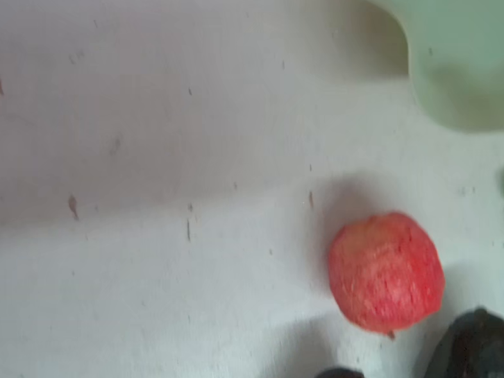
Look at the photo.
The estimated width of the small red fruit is 52mm.
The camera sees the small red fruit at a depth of 194mm.
